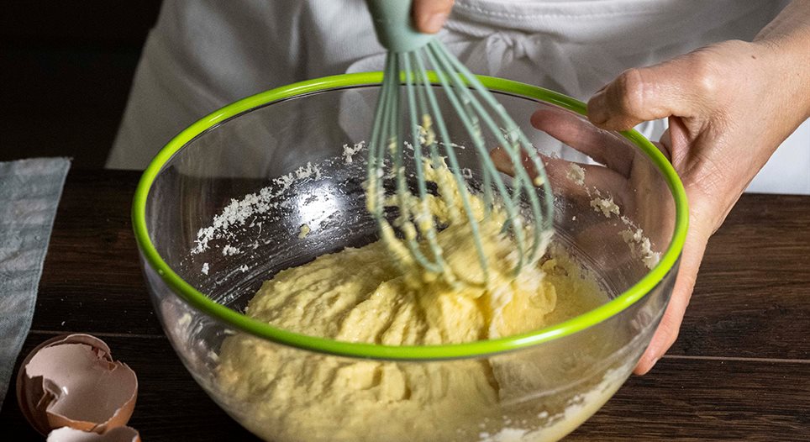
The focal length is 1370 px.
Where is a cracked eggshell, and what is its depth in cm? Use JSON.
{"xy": [76, 386], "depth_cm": 60.1}
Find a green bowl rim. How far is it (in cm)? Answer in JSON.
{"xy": [392, 349], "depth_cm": 51.0}
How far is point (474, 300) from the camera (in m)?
0.602
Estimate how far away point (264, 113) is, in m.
0.669
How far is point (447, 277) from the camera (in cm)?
59.4
